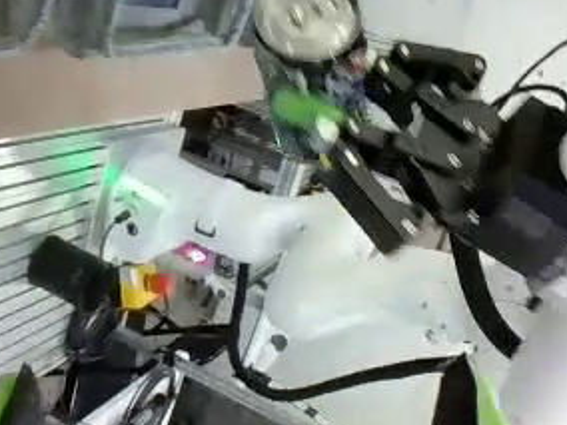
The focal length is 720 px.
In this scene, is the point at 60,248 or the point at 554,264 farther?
the point at 60,248

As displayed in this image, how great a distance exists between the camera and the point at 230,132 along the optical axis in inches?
106.57

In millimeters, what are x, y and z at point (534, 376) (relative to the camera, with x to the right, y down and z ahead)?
(157, 101, 426)

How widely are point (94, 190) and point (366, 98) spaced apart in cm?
75.0

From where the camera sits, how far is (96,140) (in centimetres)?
102.1

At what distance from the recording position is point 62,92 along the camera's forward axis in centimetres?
65.2

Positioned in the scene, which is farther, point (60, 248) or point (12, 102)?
point (60, 248)

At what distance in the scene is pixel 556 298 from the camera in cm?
39.2

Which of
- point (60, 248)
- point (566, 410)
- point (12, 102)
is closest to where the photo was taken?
point (566, 410)

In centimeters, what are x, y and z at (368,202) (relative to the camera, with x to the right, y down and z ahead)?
(4.3, -0.5, 36.6)

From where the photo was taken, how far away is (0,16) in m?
0.46

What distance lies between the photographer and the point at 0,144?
0.81 metres

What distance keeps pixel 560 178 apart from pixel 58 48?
0.45 meters

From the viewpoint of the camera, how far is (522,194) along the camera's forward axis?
1.183 ft

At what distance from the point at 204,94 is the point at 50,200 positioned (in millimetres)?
261

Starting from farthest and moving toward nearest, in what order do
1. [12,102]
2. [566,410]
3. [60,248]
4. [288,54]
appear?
[60,248] → [12,102] → [566,410] → [288,54]

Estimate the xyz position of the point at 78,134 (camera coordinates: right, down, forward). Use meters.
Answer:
(-0.282, -0.108, 0.970)

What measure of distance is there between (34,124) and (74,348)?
657mm

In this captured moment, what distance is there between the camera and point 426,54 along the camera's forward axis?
1.324 ft

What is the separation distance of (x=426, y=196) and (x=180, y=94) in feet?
1.86

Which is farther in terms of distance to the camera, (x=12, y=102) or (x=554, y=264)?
(x=12, y=102)

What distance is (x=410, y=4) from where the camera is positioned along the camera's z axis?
3.77m

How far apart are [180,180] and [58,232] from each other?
20.4 centimetres
